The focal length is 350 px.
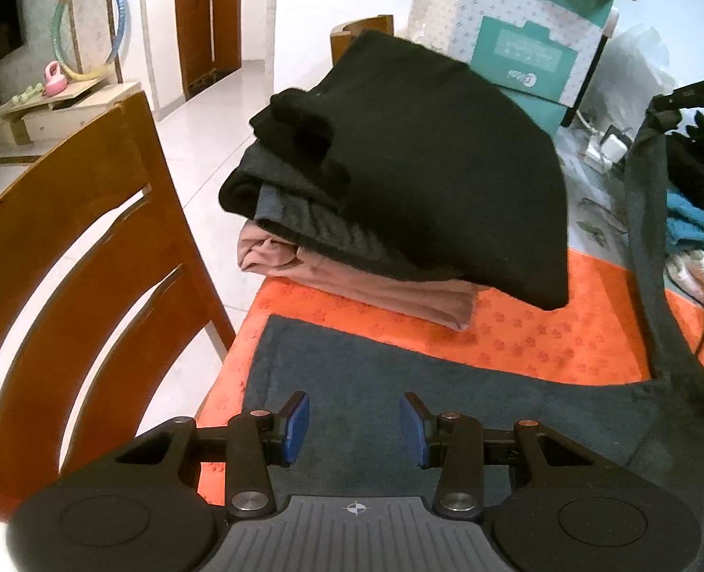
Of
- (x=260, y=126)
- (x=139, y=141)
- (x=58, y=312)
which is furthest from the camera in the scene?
(x=139, y=141)

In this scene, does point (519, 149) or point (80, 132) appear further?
point (80, 132)

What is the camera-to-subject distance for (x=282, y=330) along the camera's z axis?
0.249 metres

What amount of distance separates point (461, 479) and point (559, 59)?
0.363 metres

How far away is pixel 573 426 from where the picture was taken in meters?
0.224

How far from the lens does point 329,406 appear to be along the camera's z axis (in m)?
0.221

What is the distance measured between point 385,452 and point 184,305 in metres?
0.341

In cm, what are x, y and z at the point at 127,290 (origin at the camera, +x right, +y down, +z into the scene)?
(-25.2, 0.1, 34.2)

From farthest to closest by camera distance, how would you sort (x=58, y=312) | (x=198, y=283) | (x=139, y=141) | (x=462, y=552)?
(x=198, y=283)
(x=139, y=141)
(x=58, y=312)
(x=462, y=552)

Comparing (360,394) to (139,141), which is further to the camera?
(139,141)

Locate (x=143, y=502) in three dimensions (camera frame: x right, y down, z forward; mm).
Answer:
(-41, 41, 51)

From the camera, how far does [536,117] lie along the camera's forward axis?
303mm

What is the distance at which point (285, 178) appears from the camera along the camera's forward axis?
8.54 inches

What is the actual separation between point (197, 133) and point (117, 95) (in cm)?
65.0

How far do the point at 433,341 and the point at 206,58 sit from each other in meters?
3.468

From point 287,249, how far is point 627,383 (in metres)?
0.343

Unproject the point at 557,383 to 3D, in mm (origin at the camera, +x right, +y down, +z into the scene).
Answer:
(169, 77, 249)

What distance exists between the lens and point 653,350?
28.2 centimetres

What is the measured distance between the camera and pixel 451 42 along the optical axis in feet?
0.789

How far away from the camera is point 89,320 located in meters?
0.297

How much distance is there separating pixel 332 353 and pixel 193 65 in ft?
10.577

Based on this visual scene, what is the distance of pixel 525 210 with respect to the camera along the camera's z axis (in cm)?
19.2
